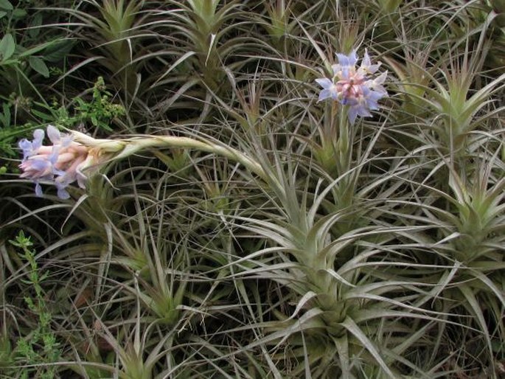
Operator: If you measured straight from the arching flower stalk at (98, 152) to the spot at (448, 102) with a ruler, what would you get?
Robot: Roughly 30.4cm.
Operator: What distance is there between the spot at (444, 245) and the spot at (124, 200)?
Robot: Roughly 29.2cm.
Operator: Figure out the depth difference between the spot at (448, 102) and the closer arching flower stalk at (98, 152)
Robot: Roughly 14.6cm.
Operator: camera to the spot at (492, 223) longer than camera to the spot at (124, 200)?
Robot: No.
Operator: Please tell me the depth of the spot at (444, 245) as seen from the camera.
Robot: Roughly 77.3cm.
